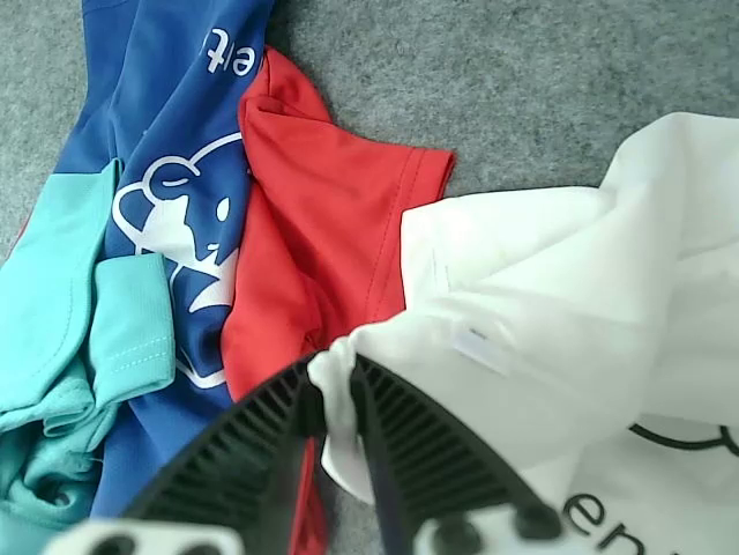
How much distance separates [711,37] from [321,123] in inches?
6.26

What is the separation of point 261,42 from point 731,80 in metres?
0.195

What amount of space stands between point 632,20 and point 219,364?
0.216 meters

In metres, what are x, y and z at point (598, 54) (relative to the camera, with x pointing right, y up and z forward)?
(0.094, 0.091, 0.213)

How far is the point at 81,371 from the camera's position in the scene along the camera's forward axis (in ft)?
0.687

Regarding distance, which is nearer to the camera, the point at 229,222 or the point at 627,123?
the point at 627,123

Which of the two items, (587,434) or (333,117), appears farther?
(333,117)

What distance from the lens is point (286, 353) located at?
0.192m

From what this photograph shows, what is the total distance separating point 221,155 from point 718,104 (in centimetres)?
20.4

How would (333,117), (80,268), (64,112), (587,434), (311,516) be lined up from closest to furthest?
(587,434) < (311,516) < (80,268) < (333,117) < (64,112)

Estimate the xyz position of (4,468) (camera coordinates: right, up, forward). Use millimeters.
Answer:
(-140, -73, 200)

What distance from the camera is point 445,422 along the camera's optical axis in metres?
0.101

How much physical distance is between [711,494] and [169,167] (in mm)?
237

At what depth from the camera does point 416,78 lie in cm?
23.9

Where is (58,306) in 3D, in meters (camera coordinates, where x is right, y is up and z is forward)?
(-0.132, -0.012, 0.223)

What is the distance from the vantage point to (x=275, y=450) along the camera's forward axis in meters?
0.096

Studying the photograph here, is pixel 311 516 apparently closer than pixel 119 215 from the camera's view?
Yes

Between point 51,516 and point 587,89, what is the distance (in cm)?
26.5

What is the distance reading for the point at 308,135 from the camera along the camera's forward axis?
23.4cm

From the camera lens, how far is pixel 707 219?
6.46 inches

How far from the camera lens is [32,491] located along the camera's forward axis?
201 millimetres

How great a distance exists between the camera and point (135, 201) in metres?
0.226

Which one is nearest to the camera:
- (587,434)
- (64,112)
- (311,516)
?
(587,434)
